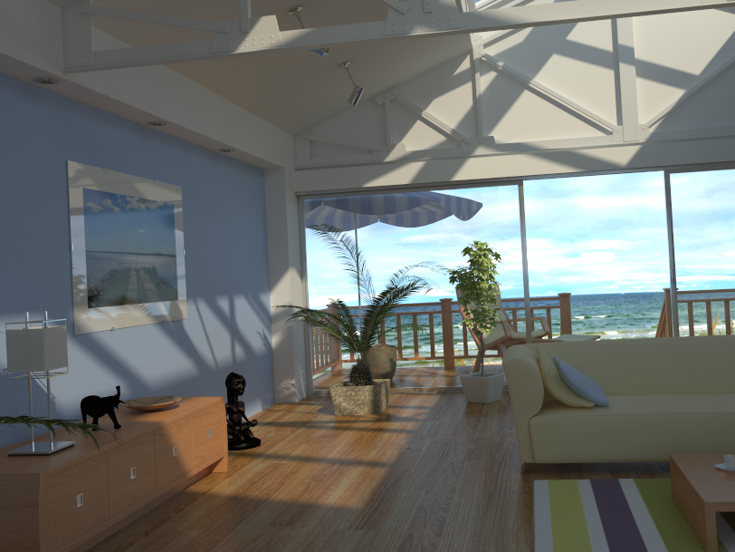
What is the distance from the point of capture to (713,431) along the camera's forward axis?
165 inches

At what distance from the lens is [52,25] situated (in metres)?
3.94

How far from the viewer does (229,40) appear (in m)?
3.84

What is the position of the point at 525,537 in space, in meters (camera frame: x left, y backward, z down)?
(-0.67, -3.42, 1.11)

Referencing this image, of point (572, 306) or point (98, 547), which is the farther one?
point (572, 306)

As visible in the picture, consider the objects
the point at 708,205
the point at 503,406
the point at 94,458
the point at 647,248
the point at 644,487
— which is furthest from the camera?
the point at 647,248

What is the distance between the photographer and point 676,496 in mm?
3697

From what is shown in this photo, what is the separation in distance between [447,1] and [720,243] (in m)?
4.59

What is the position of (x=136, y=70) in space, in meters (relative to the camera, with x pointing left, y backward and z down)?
(1.36, -4.76, -1.21)

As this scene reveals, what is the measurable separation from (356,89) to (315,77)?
1.15 ft

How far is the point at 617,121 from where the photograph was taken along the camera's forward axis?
24.0ft

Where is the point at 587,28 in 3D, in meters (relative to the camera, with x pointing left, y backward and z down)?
(-2.05, -7.36, -2.30)

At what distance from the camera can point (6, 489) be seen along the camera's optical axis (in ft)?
10.4

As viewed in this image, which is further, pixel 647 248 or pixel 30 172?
pixel 647 248

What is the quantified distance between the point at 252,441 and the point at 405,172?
3.14 meters

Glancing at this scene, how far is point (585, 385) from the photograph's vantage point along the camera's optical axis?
4453mm

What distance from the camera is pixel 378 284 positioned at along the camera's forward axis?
7808 millimetres

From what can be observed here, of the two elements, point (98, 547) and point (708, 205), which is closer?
point (98, 547)

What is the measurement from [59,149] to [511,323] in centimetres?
456

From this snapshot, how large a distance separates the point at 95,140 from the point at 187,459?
1.89m

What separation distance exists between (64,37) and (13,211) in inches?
35.5

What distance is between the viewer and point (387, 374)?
7798mm

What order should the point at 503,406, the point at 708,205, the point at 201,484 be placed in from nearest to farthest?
the point at 201,484 < the point at 503,406 < the point at 708,205
